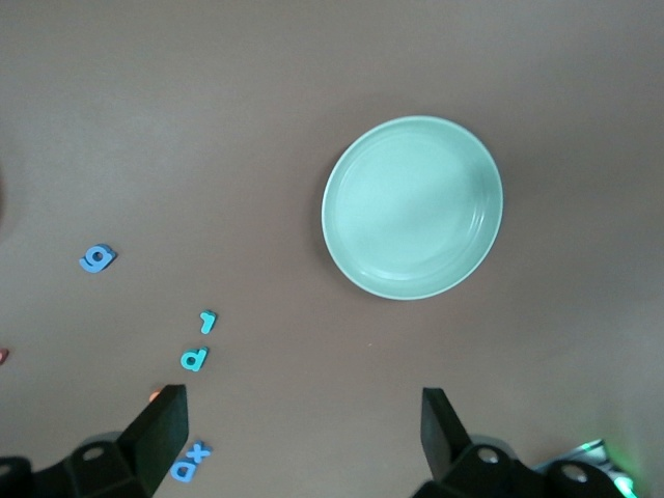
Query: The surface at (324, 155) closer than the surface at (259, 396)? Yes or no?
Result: yes
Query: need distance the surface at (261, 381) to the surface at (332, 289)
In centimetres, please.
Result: 15.0 centimetres
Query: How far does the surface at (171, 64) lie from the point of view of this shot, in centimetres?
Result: 39.0 centimetres
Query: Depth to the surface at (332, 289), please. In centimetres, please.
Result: 47.4 centimetres
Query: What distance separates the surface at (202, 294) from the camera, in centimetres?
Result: 46.1 centimetres
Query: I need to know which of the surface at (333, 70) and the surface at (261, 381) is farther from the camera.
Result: the surface at (261, 381)
